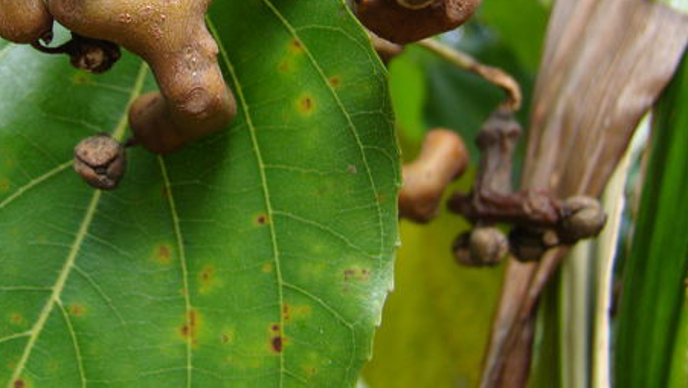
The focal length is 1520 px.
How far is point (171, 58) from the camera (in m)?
0.166
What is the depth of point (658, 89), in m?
0.228
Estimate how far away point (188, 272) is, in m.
0.195
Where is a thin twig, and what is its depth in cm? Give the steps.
Location: (479, 71)
Edge pixels: (421, 40), (522, 98)
Size in pixels = √((522 − 421)² + (98 − 40)²) = 116 px
Real size ≈ 1.7 cm
Distance from the camera = focal length × real size / size in pixels = 1520 × 1.7 / 116 = 22.3 cm
